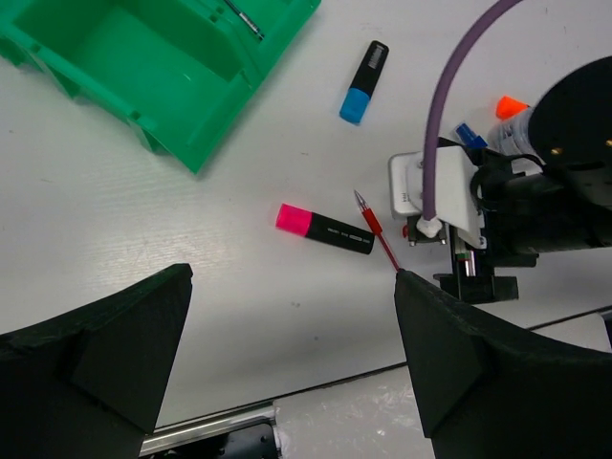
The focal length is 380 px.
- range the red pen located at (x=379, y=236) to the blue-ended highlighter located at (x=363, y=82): 17 cm
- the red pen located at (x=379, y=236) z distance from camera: 41 cm
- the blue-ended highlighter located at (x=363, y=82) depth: 42 cm
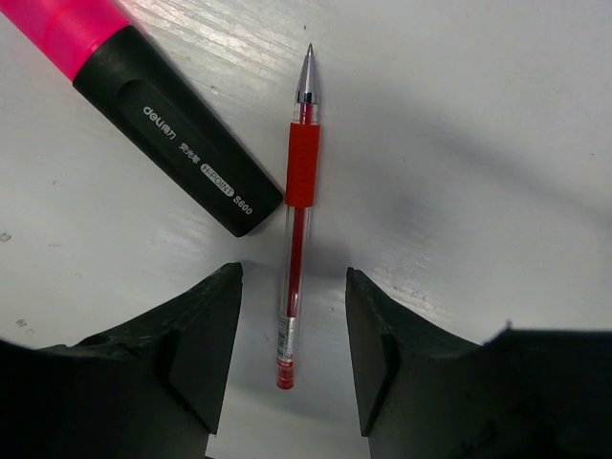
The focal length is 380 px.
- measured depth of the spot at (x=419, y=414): 6 cm
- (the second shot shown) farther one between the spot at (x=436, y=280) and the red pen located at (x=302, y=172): The spot at (x=436, y=280)
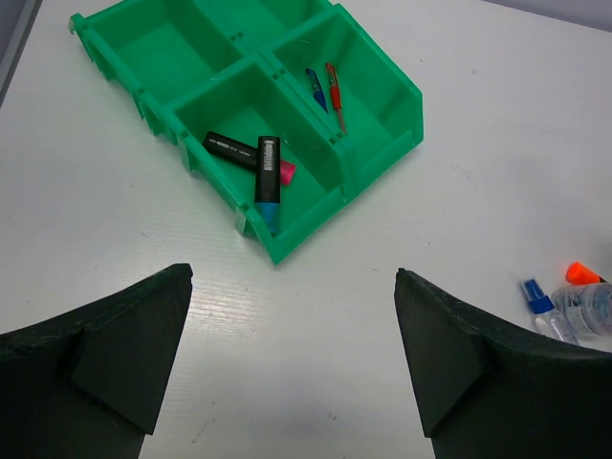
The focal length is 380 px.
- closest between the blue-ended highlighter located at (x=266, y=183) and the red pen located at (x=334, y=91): The blue-ended highlighter
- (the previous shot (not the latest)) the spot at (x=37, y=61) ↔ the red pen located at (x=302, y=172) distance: 10 cm
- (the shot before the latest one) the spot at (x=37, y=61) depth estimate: 12 cm
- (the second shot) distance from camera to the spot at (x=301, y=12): 12 cm
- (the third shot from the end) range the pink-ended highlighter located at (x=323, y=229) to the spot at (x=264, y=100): 16 cm
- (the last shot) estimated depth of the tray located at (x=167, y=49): 45 cm
